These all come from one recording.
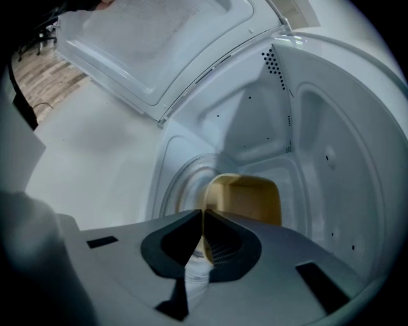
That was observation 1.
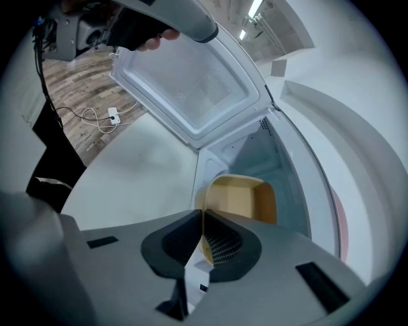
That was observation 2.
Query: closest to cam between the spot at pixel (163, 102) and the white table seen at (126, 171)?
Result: the white table seen at (126, 171)
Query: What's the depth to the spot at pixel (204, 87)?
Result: approx. 0.171 m
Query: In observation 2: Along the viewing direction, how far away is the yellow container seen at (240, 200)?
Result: approx. 0.165 m
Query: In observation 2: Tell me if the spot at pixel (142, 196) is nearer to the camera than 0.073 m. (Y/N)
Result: N
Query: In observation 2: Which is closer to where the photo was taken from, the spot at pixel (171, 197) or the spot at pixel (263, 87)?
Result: the spot at pixel (263, 87)
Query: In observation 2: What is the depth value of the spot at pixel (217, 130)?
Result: approx. 0.233 m
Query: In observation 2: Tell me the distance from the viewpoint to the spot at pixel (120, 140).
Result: approx. 0.159 m
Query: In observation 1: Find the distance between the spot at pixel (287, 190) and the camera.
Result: approx. 0.211 m
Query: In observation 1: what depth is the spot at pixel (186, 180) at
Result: approx. 0.150 m
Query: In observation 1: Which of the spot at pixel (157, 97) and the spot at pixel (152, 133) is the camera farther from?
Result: the spot at pixel (152, 133)
